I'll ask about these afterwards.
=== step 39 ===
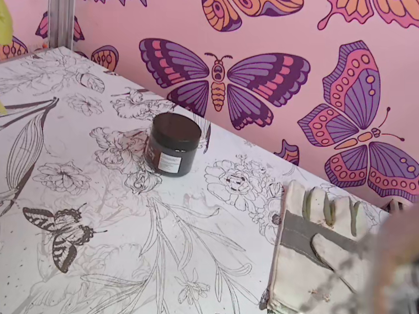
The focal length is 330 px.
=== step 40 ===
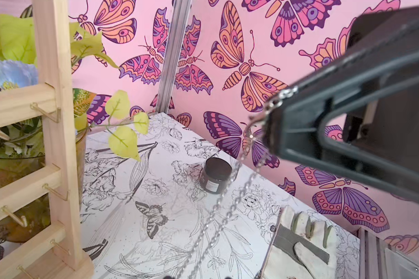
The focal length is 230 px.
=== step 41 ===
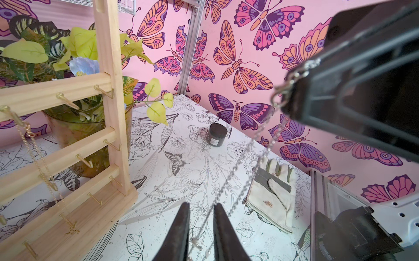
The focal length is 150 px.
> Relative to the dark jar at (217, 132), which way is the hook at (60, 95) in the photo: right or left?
left
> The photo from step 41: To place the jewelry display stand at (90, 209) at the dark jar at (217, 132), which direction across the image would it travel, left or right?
right
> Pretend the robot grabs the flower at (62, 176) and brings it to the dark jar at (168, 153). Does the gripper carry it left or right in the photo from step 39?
right
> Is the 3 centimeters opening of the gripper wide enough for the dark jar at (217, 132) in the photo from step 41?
no
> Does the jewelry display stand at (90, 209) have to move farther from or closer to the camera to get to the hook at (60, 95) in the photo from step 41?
closer
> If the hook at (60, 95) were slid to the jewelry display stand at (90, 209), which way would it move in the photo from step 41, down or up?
down
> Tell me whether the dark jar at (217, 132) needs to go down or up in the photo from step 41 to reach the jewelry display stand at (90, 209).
down
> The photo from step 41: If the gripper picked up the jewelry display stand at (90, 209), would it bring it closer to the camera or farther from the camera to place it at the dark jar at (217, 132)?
farther
